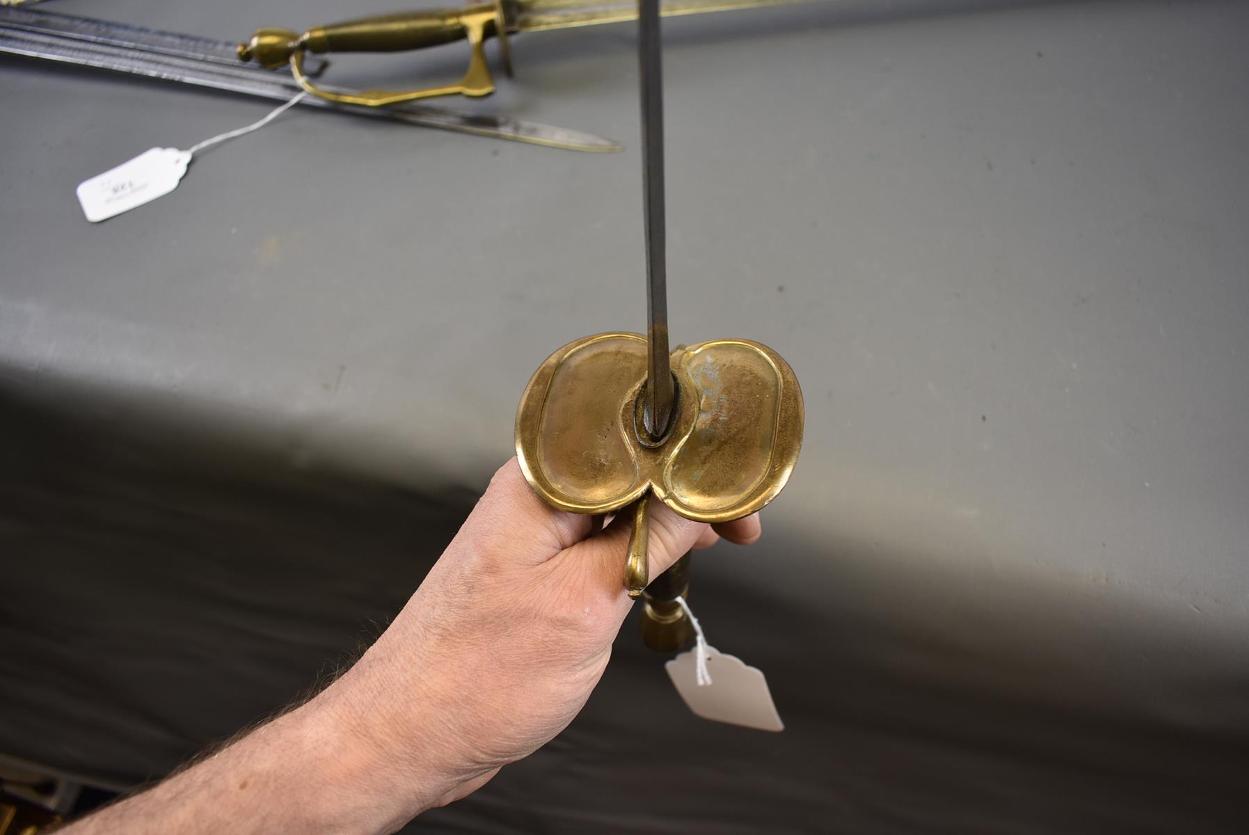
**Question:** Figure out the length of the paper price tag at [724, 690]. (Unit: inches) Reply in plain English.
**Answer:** Based on the photo, the length of the paper price tag at [724, 690] is estimated at 1.9 in.

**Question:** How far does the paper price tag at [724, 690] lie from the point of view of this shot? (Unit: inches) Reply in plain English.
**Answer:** The image puts the paper price tag at [724, 690] at a depth of 14.5 in.

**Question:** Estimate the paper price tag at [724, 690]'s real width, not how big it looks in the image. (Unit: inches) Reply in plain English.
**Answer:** The span of the paper price tag at [724, 690] from edge to edge is 1.0 in.

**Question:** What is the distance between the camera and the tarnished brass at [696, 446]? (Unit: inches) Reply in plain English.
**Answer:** The camera is separated from the tarnished brass at [696, 446] by 10.4 in.

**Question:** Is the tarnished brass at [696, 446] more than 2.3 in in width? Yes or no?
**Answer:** yes

